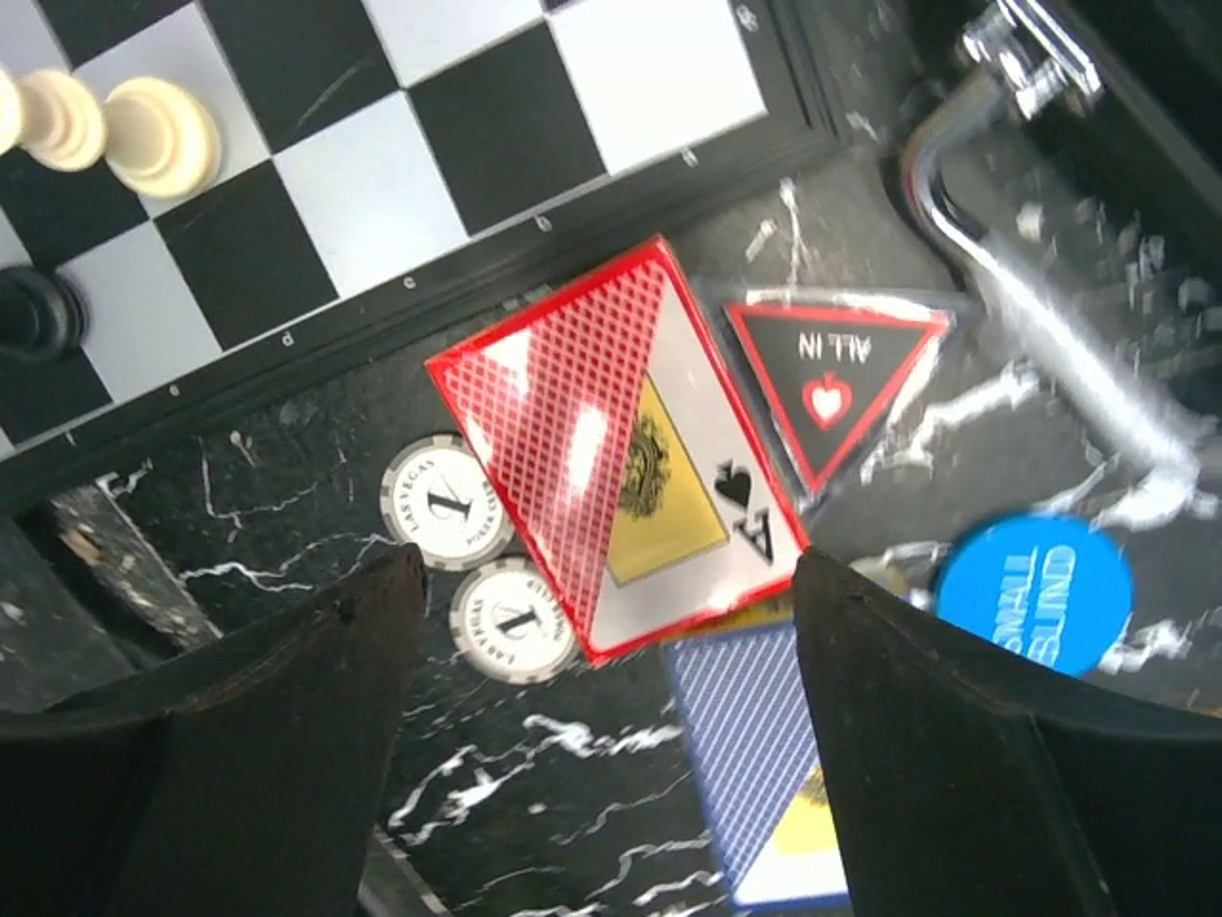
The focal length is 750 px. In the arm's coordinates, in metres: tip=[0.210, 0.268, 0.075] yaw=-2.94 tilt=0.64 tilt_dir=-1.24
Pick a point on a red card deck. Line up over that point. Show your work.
Red card deck: at (611, 449)
Going straight down, the gripper lands at: (621, 509)
Offset right in the image ≈ -0.002 m
Offset up in the image ≈ 0.016 m
Image right, in the arm's axes = (cos(yaw), sin(yaw)) = (cos(-2.94), sin(-2.94)) = (-0.980, -0.200)
Image up, in the arm's axes = (-sin(yaw), cos(yaw)) = (0.200, -0.980)
Move = offset right × image right + offset up × image up = -0.002 × (-0.980, -0.200) + 0.016 × (0.200, -0.980) = (0.005, -0.015) m
Target = tip + move = (0.210, 0.268) + (0.005, -0.015) = (0.215, 0.253) m
Distance to move = √(0.005² + (-0.015)²) = 0.016 m
Lined up already (within 0.02 m)? 0.016 < 0.02, so yes
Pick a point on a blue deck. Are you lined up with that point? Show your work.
Blue deck: at (783, 767)
Going straight down, the gripper lands at: (621, 509)
Offset right in the image ≈ 0.045 m
Offset up in the image ≈ -0.073 m
Image right, in the arm's axes = (cos(yaw), sin(yaw)) = (cos(-2.94), sin(-2.94)) = (-0.980, -0.200)
Image up, in the arm's axes = (-sin(yaw), cos(yaw)) = (0.200, -0.980)
Move = offset right × image right + offset up × image up = 0.045 × (-0.980, -0.200) + (-0.073) × (0.200, -0.980) = (-0.059, 0.063) m
Target = tip + move = (0.210, 0.268) + (-0.059, 0.063) = (0.151, 0.331) m
Distance to move = √((-0.059)² + 0.063²) = 0.086 m
Lined up (within 0.02 m)? 0.086 ≥ 0.02, so no
